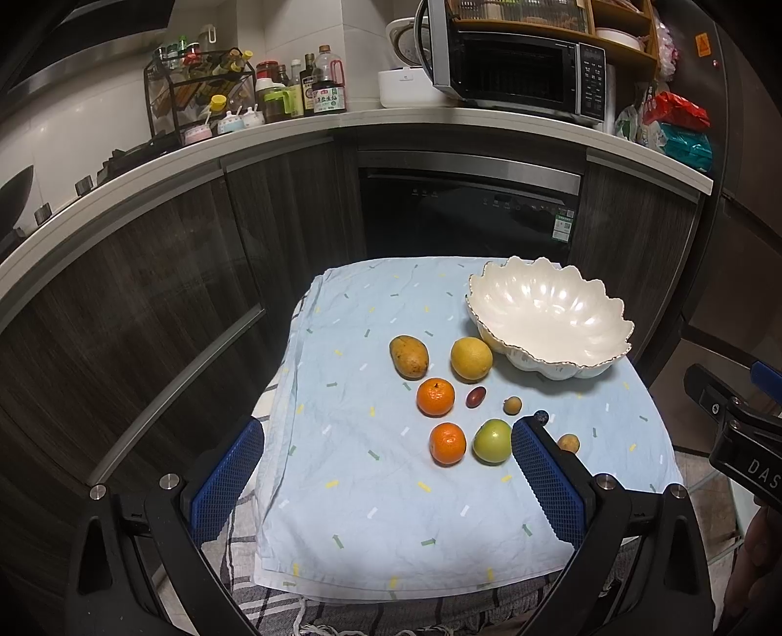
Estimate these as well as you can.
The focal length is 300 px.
**Width of the lemon seen at <470, 358> please. (Unit: mm)**
Approximately 55 millimeters

**Of the pale blue cloth seen at <354, 515> and the lemon seen at <470, 358>, which is a longer way from the camera?**
The lemon

**Depth-wise, which is further back, the green apple seen at <492, 438> or the red date seen at <476, 396>?**
The red date

